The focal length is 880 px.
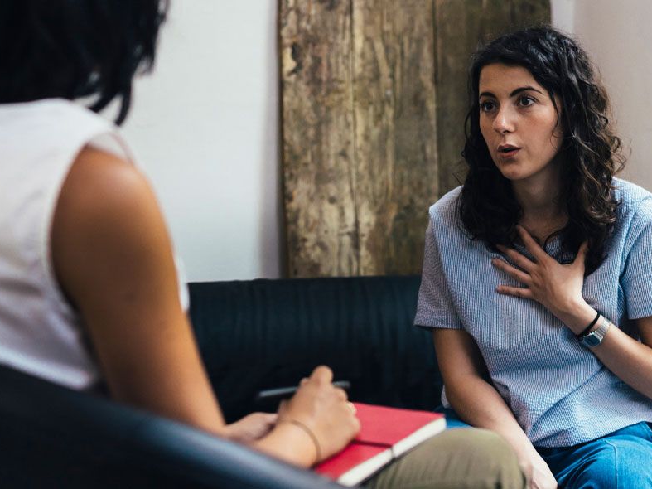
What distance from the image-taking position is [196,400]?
0.77m

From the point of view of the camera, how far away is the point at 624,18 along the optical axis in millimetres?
2650

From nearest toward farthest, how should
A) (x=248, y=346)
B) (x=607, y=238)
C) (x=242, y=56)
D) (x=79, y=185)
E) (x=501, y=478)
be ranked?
(x=79, y=185), (x=501, y=478), (x=607, y=238), (x=248, y=346), (x=242, y=56)

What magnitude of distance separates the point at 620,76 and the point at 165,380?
2.26 metres

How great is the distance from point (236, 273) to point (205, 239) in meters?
0.15

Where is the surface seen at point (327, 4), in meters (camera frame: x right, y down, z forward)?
(0.00, -0.73, 2.69)

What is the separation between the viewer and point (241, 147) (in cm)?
271

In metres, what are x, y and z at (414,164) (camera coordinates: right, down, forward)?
(0.28, -0.26, 2.82)

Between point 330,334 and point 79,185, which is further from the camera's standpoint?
point 330,334

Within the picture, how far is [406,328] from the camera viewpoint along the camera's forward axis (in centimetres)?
238

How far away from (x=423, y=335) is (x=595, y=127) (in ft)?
2.63

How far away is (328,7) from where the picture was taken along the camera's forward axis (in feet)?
8.83

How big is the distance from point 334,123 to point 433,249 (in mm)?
910

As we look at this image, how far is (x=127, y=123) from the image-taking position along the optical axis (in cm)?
260

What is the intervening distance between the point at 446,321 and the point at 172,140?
1.15 meters

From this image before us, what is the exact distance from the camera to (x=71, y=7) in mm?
755

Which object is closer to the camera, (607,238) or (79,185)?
(79,185)

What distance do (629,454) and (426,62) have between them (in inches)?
61.3

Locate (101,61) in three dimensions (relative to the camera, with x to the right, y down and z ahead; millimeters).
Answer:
(-208, -169, 808)

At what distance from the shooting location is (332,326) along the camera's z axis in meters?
2.35

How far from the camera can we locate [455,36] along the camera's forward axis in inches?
112

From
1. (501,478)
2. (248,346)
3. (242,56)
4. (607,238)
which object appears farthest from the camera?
(242,56)

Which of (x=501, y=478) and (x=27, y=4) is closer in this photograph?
(x=27, y=4)
